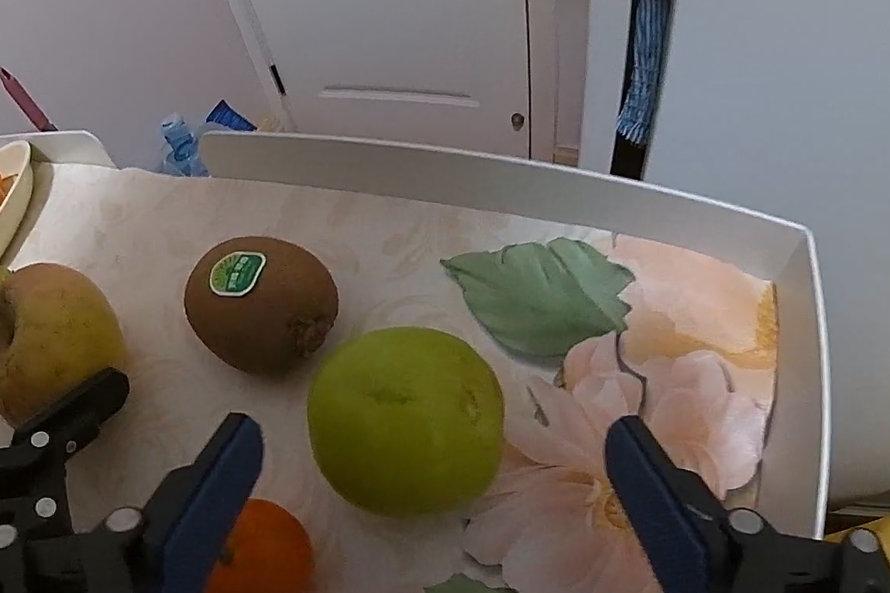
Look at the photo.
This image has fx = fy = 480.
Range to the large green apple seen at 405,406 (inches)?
4.1 inches
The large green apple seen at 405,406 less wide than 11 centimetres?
Yep
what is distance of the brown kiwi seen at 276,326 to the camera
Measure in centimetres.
14.4 centimetres
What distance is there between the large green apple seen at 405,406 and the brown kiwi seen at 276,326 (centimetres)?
6.1 centimetres
